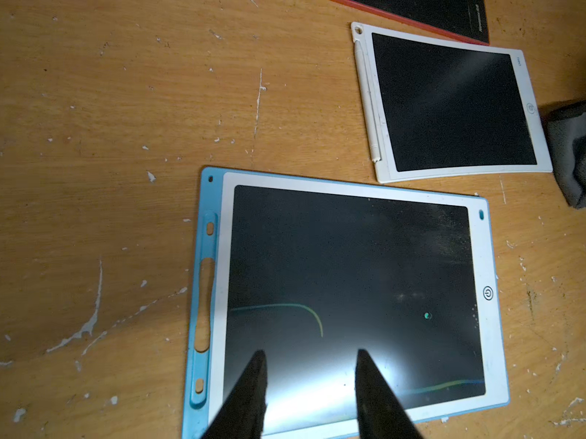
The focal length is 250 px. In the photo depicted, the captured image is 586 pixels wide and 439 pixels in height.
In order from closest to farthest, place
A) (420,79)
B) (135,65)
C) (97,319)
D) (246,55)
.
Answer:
(97,319), (135,65), (246,55), (420,79)

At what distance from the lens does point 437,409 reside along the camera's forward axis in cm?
20.5

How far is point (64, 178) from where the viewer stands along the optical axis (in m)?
0.173

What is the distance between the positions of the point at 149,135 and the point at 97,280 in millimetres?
101

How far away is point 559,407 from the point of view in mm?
239

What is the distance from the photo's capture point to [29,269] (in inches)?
6.35

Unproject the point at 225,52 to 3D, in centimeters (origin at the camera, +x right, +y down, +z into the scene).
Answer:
(-5.7, -13.3, 21.4)

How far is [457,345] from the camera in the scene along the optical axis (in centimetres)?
22.0

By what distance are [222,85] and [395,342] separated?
251mm

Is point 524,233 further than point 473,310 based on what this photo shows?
Yes

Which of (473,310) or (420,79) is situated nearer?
(473,310)

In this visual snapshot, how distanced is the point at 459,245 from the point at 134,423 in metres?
0.295

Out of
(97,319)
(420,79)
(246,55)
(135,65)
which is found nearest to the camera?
(97,319)

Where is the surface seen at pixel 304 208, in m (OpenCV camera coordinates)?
(0.011, -0.008, 0.206)

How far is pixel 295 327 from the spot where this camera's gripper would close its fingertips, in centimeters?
9.9

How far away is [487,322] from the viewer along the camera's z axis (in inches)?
9.11

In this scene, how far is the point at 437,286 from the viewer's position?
0.224 metres

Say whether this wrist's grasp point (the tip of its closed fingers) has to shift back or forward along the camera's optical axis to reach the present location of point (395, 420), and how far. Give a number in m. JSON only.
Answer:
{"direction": "back", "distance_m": 0.029}

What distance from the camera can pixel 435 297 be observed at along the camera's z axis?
0.222 meters

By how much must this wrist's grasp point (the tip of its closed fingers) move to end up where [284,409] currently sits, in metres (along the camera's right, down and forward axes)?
(-0.011, 0.079, 0.085)

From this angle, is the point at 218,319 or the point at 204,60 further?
the point at 204,60

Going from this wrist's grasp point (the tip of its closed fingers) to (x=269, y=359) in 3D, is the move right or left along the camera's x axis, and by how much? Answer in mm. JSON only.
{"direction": "left", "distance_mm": 22}

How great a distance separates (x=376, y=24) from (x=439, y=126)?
12.1 centimetres

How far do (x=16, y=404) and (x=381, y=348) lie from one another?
24.0 cm

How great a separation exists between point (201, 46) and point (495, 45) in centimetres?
35.3

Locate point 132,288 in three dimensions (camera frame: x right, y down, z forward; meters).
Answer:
(-0.108, 0.044, 0.172)

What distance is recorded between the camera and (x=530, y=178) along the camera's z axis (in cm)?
28.0
